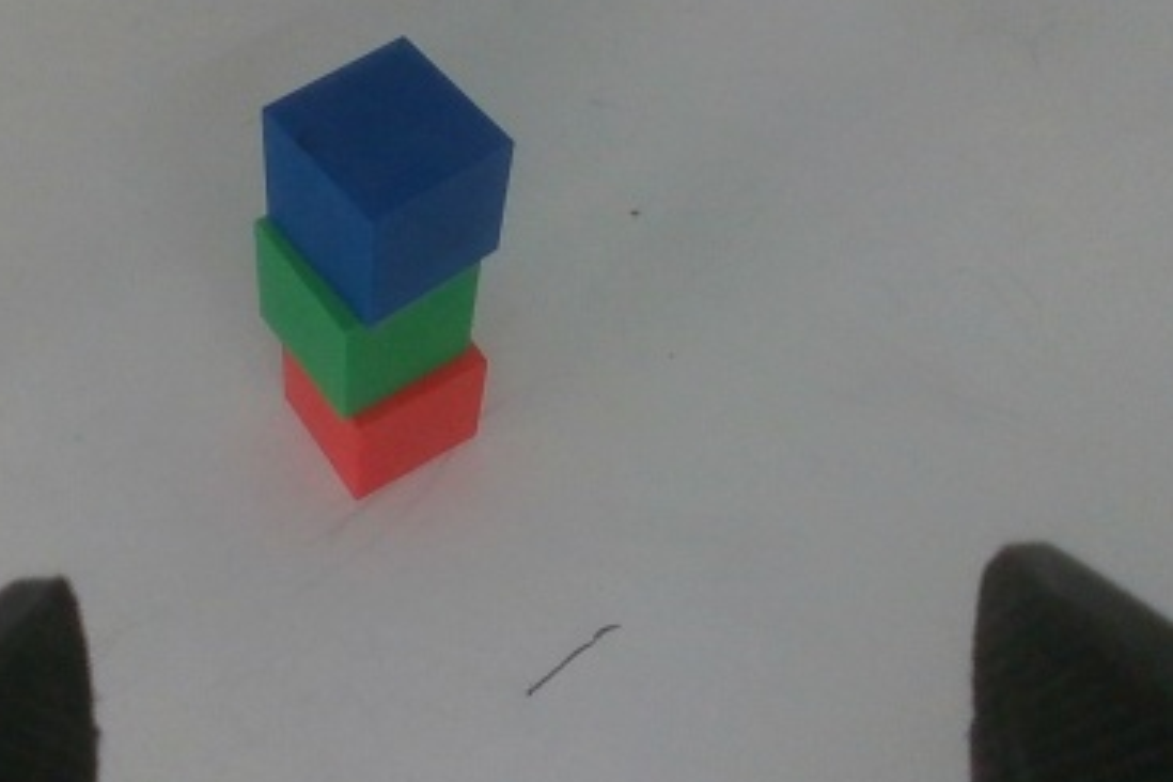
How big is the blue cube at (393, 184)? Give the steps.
True size ~ 6.9 cm
Edges: (327, 76), (450, 275)
Apparent size = sqrt((450 - 327)**2 + (275 - 76)**2) = 234 px
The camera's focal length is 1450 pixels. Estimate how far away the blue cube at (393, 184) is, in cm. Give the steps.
Distance from the camera = focal length * true size / apparent size = 1450 * 6.9 / 234 = 42.8 cm
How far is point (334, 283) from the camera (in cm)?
43.3
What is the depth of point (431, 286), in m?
0.44
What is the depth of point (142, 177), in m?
0.60
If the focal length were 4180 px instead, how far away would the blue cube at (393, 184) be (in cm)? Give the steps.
Distance from the camera = focal length * true size / apparent size = 4180 * 6.9 / 234 = 123.3 cm
